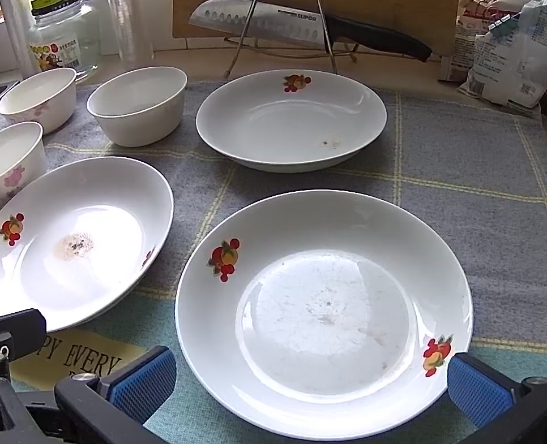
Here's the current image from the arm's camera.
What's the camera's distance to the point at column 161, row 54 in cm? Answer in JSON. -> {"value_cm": 60.7}
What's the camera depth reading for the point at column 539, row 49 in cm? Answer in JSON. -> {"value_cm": 39.0}
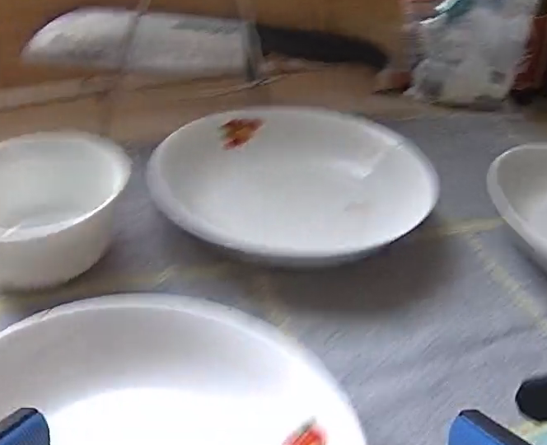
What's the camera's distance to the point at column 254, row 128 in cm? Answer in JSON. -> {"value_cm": 44.9}
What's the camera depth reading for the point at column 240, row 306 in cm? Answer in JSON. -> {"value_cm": 31.8}
